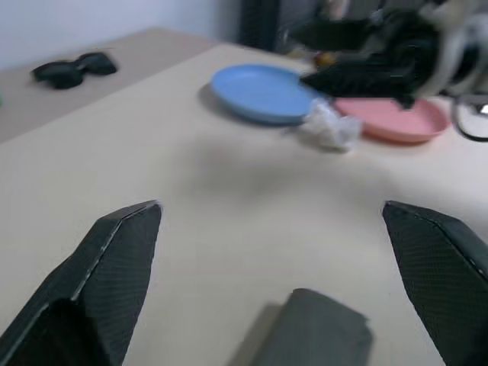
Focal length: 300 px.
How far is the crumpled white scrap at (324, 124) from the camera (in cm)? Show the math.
Actual size: about 7.3 cm
Endpoints: (307, 114), (353, 141)
Apparent size = sqrt((353 - 307)^2 + (141 - 114)^2) = 53 px
Distance = focal length * actual size / apparent size = 300 * 7.3 / 53 = 41.3 cm
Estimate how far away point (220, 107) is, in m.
0.47
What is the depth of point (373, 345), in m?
0.20
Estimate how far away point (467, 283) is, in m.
0.06
